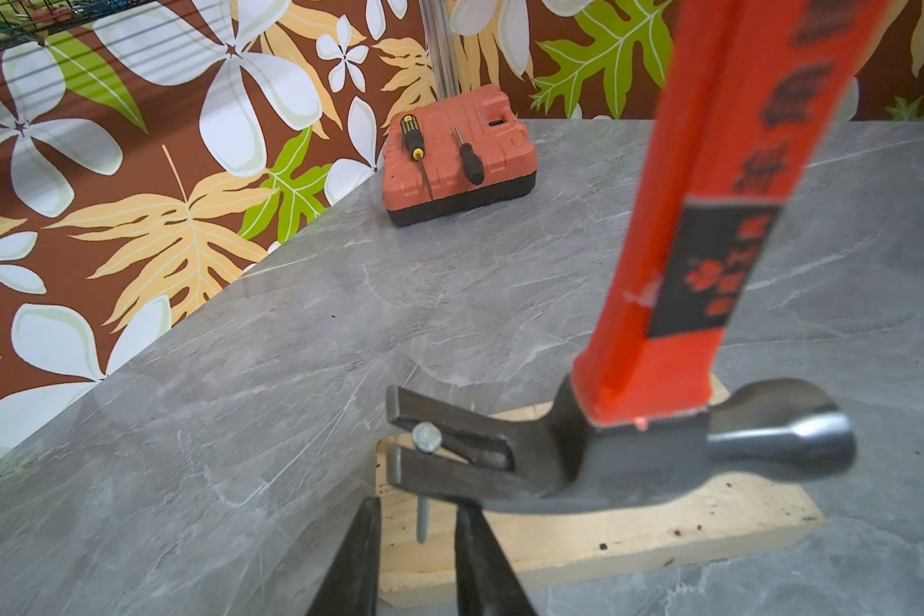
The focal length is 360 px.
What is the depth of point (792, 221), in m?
0.314
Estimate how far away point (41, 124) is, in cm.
35.6
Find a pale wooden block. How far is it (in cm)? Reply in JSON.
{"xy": [746, 514], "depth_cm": 16.5}
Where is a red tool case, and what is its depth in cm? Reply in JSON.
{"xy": [480, 112], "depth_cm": 52.4}
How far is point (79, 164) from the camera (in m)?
0.385
